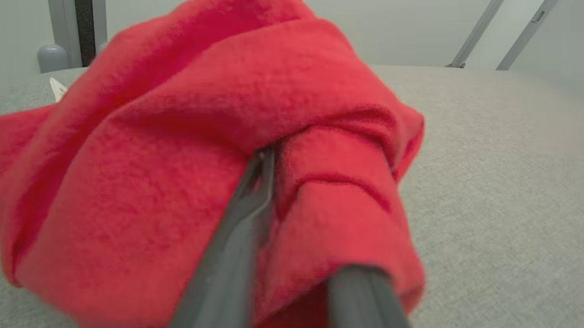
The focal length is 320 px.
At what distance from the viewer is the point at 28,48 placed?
44.7 cm

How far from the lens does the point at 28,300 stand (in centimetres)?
13.2

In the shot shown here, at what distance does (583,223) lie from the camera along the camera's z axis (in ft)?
0.79

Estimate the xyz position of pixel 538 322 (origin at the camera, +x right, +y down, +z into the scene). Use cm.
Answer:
(13.2, 8.6, 16.9)

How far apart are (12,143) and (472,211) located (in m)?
0.26

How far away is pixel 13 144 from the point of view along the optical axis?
0.405 feet

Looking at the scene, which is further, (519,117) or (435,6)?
(435,6)

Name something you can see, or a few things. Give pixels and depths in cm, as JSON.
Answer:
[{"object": "cushion", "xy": [524, 198], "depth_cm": 24.5}]

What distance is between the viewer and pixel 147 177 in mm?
89

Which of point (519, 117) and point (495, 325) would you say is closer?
point (495, 325)

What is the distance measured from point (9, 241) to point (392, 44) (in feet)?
3.04

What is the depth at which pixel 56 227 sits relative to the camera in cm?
9.2

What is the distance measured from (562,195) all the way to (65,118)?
34.5 cm

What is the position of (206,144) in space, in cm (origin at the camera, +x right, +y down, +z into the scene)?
(-2.4, -0.6, 8.9)

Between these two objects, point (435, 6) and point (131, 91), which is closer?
point (131, 91)

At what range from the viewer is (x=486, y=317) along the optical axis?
164 millimetres

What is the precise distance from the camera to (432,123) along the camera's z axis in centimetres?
29.7

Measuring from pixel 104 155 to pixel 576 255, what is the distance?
0.29 metres
